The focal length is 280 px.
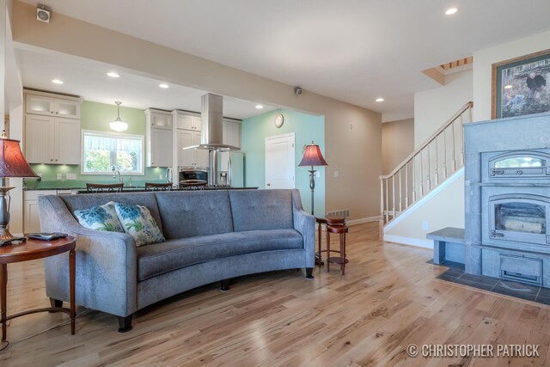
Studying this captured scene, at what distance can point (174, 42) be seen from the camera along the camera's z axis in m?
3.55

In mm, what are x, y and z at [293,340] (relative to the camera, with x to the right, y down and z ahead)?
(118, 1002, 1796)

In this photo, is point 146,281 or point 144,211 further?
point 144,211

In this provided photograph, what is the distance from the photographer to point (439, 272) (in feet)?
10.3

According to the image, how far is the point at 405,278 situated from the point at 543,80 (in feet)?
9.55

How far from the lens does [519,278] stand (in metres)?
2.78

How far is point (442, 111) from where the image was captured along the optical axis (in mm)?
5246

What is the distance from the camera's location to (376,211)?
7.09m

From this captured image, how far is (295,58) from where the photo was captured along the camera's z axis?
13.1 ft

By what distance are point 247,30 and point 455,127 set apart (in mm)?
3964

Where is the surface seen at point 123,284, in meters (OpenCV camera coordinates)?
(-1.02, 0.68, 1.89)

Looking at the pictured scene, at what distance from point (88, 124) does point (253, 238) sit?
521cm

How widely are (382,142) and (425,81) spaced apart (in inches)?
141

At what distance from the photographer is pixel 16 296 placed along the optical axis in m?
2.46

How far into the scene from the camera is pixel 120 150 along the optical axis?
6.47 meters

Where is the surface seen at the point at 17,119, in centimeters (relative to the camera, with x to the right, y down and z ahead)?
(-448, -111, 491)

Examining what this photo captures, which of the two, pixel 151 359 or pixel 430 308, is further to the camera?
pixel 430 308

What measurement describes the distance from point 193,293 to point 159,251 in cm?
64

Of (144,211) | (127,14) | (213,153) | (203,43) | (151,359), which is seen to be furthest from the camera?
(213,153)

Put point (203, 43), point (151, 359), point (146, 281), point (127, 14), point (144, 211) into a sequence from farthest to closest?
1. point (203, 43)
2. point (127, 14)
3. point (144, 211)
4. point (146, 281)
5. point (151, 359)

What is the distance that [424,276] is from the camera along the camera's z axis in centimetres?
300

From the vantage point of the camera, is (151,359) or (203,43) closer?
(151,359)

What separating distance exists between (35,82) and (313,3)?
4982mm
